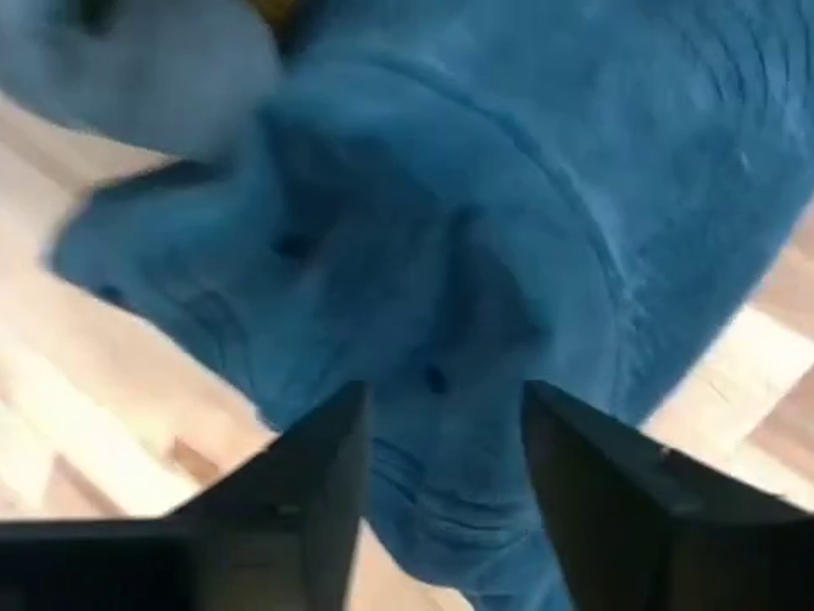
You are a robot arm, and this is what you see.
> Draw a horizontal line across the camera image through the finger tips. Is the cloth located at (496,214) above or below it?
Above.
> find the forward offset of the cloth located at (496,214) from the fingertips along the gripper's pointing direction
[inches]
0.5 in.
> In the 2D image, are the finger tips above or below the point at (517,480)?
Above.
